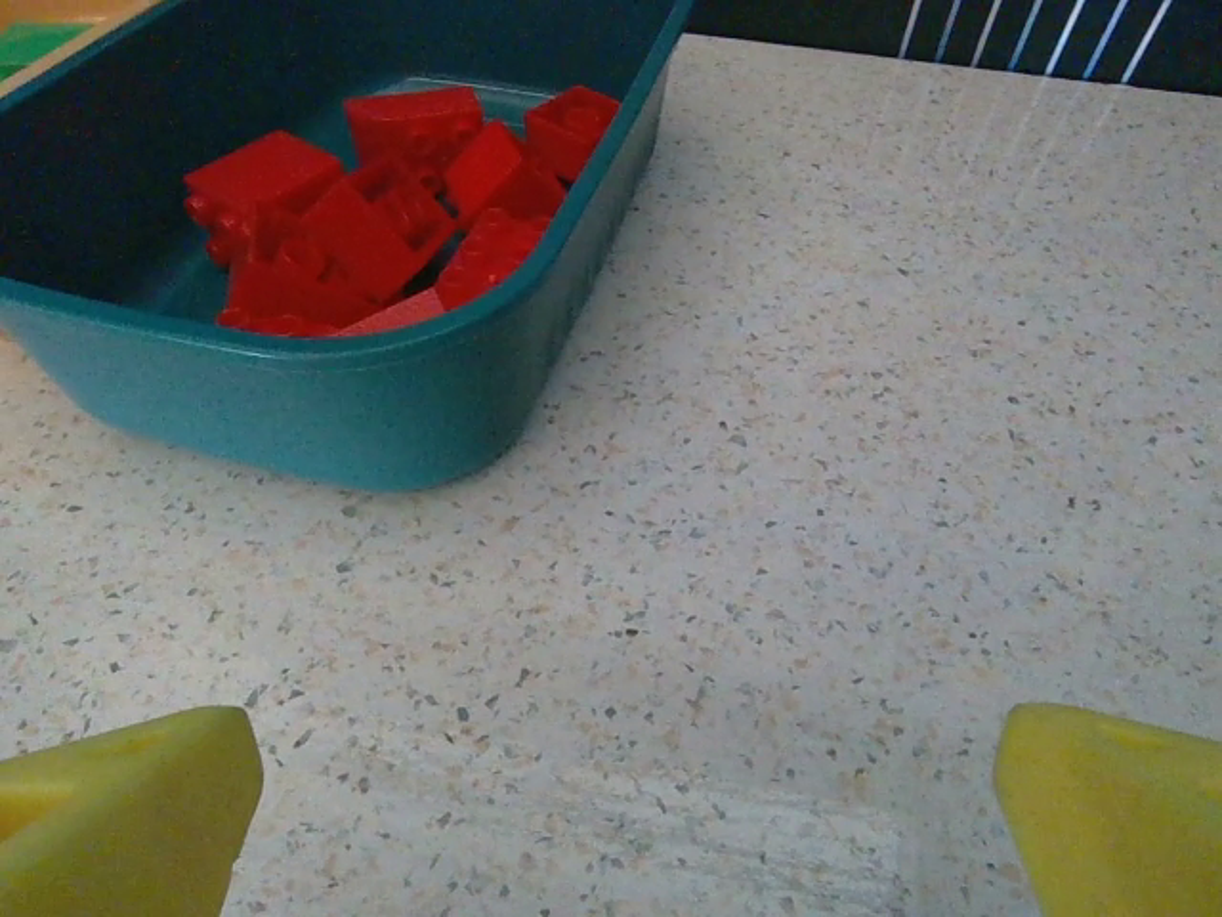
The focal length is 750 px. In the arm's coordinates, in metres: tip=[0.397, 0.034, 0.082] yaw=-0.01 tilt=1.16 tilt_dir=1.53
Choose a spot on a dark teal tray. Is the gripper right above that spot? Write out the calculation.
Dark teal tray: pixel (117, 148)
Where the gripper would land: (607, 874)
Offset right in the image ≈ -0.154 m
Offset up in the image ≈ 0.190 m
Image right, in the arm's axes = (cos(yaw), sin(yaw)) = (cos(-0.01), sin(-0.01)) = (1.000, -0.010)
Image up, in the arm's axes = (-sin(yaw), cos(yaw)) = (0.010, 1.000)
Move = offset right * image right + offset up * image up = -0.154 * (1.000, -0.010) + 0.190 * (0.010, 1.000) = (-0.152, 0.192) m
Goal = tip + move = (0.397, 0.034) + (-0.152, 0.192) = (0.245, 0.226) m
Length of the move = sqrt((-0.152)^2 + 0.192^2) = 0.245 m
Lined up (within 0.02 m)? 0.245 >= 0.02, so no
